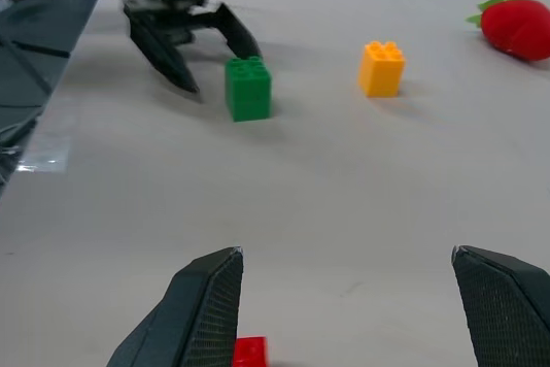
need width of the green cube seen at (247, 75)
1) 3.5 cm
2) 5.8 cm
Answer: 1)
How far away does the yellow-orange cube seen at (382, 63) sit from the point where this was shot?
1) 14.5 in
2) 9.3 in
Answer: 1)
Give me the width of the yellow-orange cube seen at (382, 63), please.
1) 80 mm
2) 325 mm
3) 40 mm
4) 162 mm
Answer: 3)
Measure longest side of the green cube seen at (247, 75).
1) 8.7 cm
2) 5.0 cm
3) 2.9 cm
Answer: 2)
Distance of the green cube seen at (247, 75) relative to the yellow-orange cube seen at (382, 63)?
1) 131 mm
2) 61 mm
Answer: 1)
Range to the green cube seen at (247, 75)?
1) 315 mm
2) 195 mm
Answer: 1)
